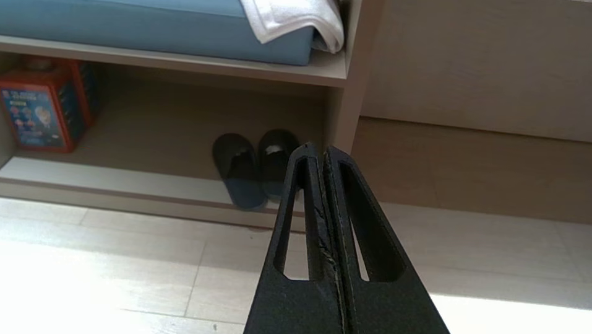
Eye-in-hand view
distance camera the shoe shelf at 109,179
~0.96 meters

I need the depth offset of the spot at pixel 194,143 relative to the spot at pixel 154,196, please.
~0.14 meters

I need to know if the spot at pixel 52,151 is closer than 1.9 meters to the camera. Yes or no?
yes

